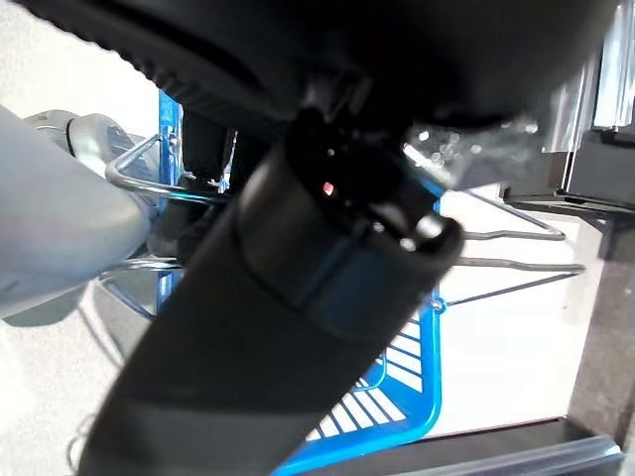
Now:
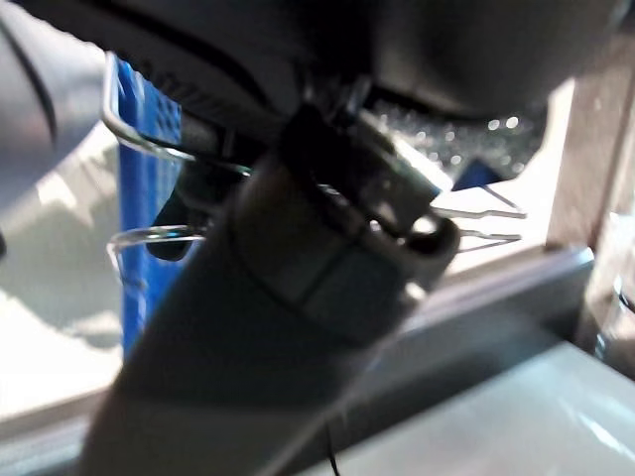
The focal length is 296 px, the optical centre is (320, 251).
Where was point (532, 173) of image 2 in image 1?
[556, 335]
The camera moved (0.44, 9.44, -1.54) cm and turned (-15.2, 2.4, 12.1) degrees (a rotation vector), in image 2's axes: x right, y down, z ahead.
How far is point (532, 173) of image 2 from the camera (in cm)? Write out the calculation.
Same point in image 1: (556, 335)
Lens distortion: small
Corrected for the turn = (556, 335) rotated by (15.2, -2.4, -12.1) degrees = (536, 207)
Shift in y = 207 - 173 = 34 px
Pixels from centre = 207 - 251 = -44 px
Depth = (focal length × move down - pixels from centre × move ahead) / shift = (296 × 9.44 - (-44) × (-1.54)) / 34 = (2794.24 - 67.76) / 34 = 2726.48 / 34 = 80.2 cm
